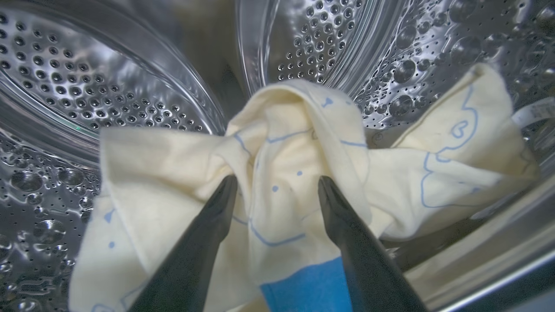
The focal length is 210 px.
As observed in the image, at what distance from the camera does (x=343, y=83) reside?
11.08 inches

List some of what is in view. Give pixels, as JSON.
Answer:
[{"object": "steel drum", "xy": [130, 87]}, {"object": "clothes", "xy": [278, 143]}]
